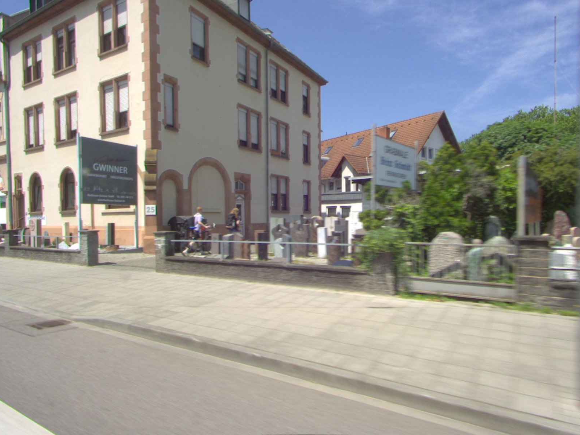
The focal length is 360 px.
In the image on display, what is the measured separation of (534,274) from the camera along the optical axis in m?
4.92

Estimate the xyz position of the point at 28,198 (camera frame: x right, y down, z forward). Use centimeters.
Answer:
(-1430, -98, 2012)

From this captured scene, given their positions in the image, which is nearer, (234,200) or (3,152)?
(234,200)

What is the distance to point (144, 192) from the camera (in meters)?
14.8

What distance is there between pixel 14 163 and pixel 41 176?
3303 millimetres

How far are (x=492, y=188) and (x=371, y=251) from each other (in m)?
4.12

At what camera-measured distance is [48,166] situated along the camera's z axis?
745 inches

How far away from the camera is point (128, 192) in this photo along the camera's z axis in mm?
13908

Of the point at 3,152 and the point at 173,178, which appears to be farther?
the point at 3,152

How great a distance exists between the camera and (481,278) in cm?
546

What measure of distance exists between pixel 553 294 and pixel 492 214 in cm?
568

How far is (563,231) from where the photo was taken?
1066 centimetres

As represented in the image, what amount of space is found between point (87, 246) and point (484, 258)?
11.1 meters

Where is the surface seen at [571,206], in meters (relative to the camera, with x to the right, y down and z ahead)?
(11.21, -0.43, 13.75)

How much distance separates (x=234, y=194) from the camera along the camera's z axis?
61.4ft

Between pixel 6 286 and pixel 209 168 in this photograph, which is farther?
pixel 209 168

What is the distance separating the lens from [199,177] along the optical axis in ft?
55.4

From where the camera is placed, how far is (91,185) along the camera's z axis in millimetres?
12778

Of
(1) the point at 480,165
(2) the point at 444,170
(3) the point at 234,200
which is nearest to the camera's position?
(1) the point at 480,165

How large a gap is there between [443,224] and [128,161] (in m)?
11.7

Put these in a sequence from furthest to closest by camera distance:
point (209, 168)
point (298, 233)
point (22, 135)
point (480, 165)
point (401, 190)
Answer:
point (22, 135), point (209, 168), point (298, 233), point (480, 165), point (401, 190)

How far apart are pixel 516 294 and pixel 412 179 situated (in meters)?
3.94

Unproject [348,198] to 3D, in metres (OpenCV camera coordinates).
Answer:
(5.16, -1.63, 31.17)
